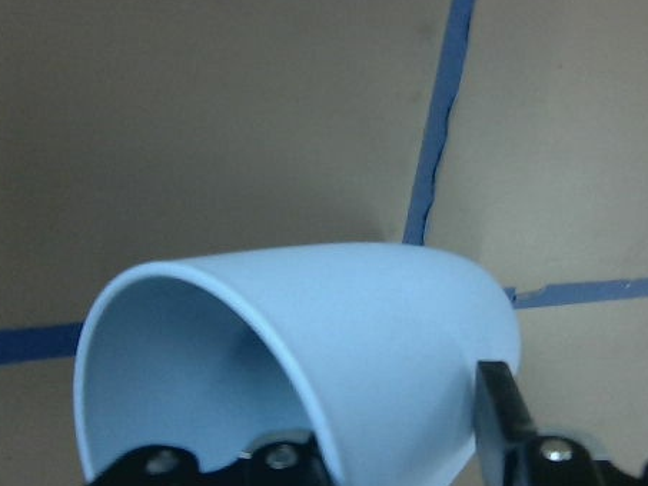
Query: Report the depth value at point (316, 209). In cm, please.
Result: 23 cm
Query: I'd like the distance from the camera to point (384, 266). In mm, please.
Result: 180 mm
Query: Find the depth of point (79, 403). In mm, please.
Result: 172 mm
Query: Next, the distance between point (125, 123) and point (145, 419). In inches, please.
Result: 3 in
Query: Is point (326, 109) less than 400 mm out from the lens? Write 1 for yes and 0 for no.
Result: 1
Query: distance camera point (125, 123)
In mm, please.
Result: 192 mm
